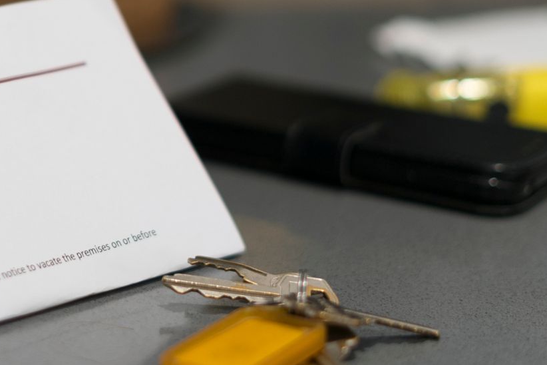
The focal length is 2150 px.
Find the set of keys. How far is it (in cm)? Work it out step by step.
Position in the image: (272, 333)
Edge pixels: (168, 350), (438, 336)
Size in pixels = sqrt((438 - 168)^2 + (350 - 336)^2) = 270 px
Actual size ≈ 9.1 cm
Distance = focal length * actual size / size in pixels = 2150 * 9.1 / 270 = 72.5 cm
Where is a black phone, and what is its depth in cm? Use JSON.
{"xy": [376, 145], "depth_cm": 88.4}
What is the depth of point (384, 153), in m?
0.88
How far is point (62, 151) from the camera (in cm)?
77.5
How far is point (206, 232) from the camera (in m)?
0.80
